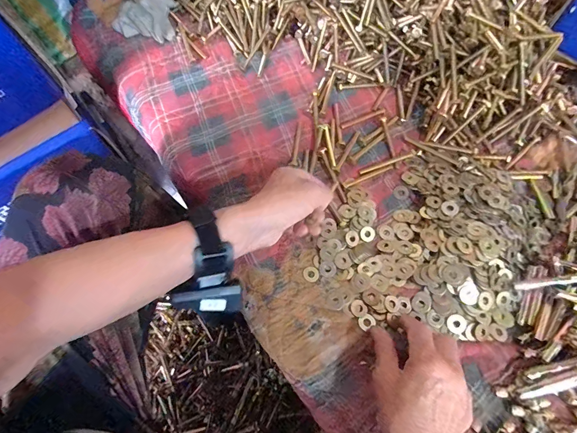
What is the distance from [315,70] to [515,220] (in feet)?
1.190

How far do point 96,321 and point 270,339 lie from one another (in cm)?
19.1

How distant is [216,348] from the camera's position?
2.197 ft

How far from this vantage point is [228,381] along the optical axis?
63.5 cm

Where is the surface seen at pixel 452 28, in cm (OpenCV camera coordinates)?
(23.4, -26.9, 47.6)

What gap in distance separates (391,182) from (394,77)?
201 mm

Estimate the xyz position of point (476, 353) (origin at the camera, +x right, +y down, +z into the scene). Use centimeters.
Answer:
(19.9, 14.5, 36.7)

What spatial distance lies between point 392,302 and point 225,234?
21.3cm

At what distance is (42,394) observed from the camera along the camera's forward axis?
31.3 cm

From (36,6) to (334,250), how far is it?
0.886 metres

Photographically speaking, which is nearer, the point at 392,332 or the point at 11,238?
the point at 11,238

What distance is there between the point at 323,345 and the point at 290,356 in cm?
4.0

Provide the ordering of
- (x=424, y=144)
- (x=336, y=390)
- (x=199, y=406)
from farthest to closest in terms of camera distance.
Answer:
1. (x=199, y=406)
2. (x=424, y=144)
3. (x=336, y=390)

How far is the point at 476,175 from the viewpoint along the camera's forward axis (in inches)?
17.96

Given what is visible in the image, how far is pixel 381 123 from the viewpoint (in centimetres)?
49.9

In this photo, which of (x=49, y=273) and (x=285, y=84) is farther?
(x=285, y=84)

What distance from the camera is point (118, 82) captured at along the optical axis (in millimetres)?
522

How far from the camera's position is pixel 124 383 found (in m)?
0.351

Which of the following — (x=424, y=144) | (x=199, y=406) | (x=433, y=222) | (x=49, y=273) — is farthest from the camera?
(x=199, y=406)

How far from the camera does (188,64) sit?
53.3 cm

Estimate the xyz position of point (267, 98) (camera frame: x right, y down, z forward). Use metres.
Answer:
(-0.034, -0.189, 0.520)

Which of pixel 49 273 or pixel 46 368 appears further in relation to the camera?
pixel 46 368

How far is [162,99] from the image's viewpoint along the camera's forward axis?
49.6 cm
